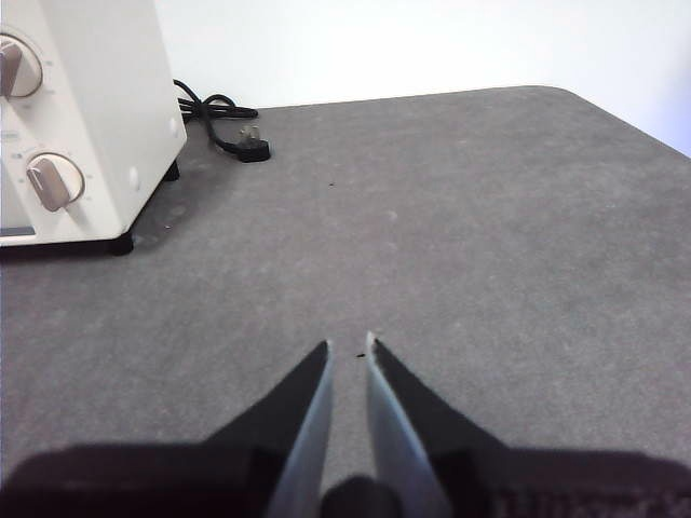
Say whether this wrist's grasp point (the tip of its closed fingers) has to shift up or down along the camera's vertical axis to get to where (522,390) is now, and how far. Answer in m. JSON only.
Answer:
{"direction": "down", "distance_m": 0.047}

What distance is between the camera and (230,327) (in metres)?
0.320

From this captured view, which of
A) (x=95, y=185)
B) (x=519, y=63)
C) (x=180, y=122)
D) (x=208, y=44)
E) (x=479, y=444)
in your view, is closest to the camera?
(x=479, y=444)

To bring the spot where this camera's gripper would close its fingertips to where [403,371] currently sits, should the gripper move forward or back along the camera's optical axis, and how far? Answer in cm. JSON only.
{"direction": "back", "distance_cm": 2.4}

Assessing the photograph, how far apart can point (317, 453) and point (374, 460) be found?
0.467 ft

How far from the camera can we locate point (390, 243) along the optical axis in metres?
0.397

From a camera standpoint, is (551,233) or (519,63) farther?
(519,63)

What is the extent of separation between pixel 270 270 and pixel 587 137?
413 mm

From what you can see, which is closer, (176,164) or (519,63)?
(176,164)

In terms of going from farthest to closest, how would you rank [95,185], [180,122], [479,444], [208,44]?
[208,44] > [180,122] > [95,185] > [479,444]

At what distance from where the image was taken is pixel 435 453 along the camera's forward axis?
0.075 metres

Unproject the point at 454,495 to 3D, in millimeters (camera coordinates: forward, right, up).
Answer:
(64, 13, -31)

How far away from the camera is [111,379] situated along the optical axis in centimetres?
28.6

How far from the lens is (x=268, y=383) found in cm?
27.8

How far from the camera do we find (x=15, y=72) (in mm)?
292

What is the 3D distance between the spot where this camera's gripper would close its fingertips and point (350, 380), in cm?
15.1

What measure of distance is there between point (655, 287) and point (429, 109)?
0.430 metres

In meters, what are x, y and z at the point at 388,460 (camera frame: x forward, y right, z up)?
(0.101, 0.007, -0.042)

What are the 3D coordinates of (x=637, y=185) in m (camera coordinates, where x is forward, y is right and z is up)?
(0.461, 0.267, 0.068)

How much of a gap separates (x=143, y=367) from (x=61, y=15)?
22.1 centimetres

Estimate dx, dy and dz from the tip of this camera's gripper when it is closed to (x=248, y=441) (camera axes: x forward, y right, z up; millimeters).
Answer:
(-55, -17, -4)

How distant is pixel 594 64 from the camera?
2.421 ft

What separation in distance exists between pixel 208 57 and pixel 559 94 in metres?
0.503

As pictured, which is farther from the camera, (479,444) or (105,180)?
(105,180)

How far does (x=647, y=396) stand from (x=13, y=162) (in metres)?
0.413

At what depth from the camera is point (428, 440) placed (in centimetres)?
8.1

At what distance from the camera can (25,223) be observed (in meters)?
0.357
